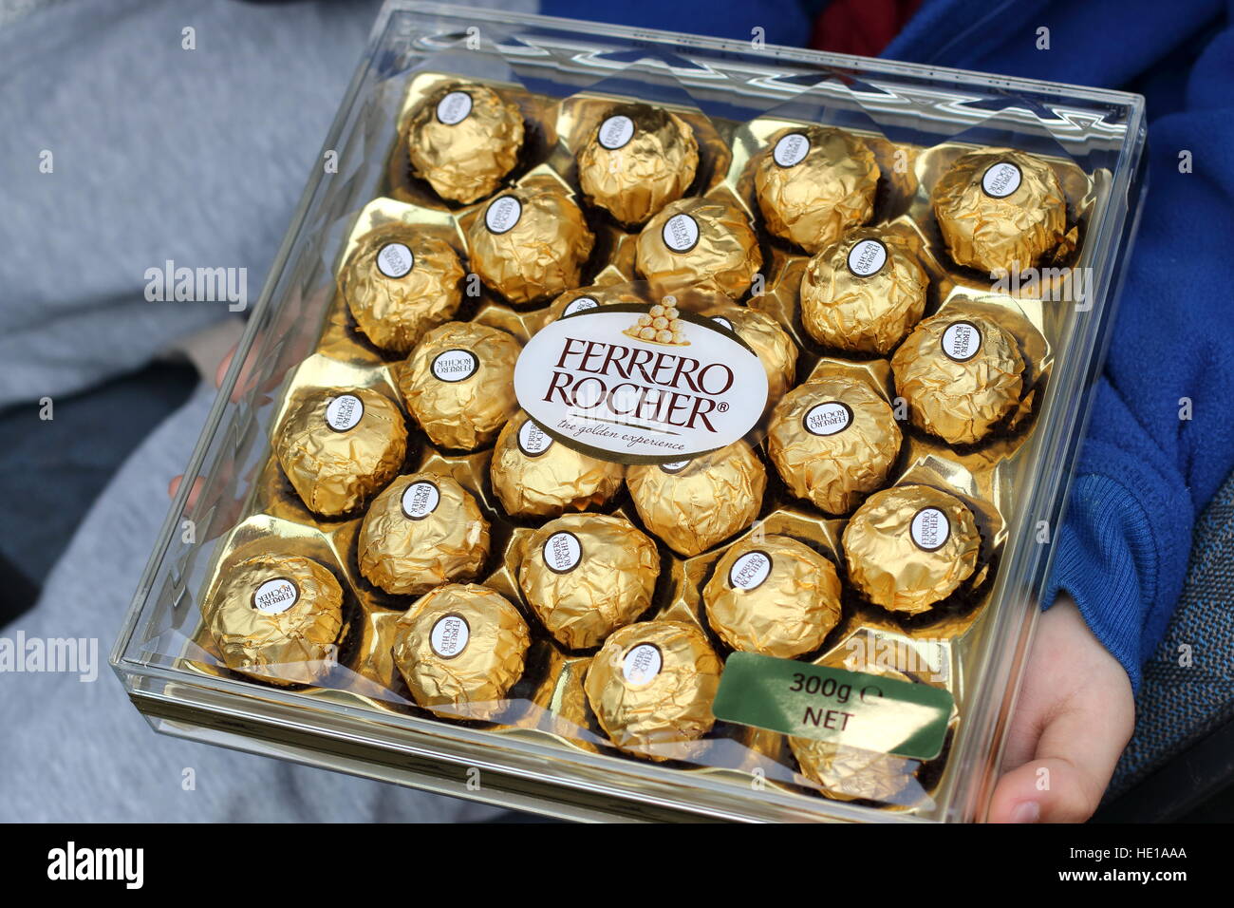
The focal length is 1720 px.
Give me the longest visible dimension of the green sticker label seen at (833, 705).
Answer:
Around 4.8 cm, longest side.
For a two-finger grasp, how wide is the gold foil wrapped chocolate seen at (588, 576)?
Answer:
I'd say 3.1 cm.
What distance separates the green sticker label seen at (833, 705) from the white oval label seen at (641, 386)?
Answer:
About 8.7 cm.
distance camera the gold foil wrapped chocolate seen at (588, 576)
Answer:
Close to 37.7 cm.
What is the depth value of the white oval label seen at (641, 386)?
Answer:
I'd say 39.5 cm.
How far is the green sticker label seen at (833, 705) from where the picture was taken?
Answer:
The depth is 35.8 cm.
